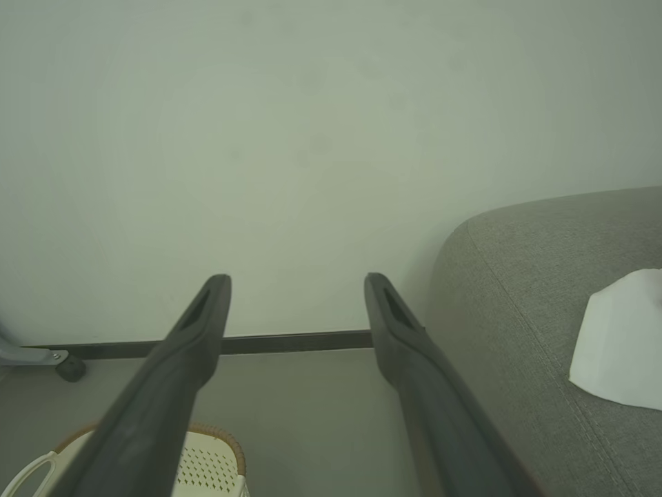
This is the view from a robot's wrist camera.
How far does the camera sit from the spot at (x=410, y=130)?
49.5 cm

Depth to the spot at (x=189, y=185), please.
55.6 cm

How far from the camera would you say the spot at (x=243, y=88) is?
48.1 cm

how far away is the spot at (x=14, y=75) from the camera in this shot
48.1 cm

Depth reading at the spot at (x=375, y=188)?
54.1 cm

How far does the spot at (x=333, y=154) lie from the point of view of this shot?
51.9 cm

